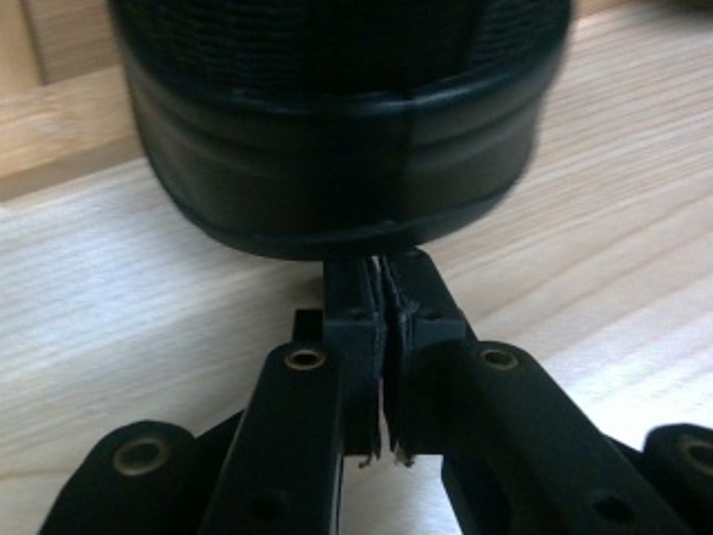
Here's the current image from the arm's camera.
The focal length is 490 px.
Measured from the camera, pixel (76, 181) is 4.6 in away.
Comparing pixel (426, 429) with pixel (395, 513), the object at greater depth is pixel (395, 513).
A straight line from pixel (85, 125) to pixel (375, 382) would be 3.5 in long.
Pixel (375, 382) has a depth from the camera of 3.1 in.
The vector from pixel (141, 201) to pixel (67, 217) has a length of 0.7 in.
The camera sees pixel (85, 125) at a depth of 4.3 in.
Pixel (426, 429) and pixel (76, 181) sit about 4.0 in from each other.
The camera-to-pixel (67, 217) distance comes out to 4.5 in.
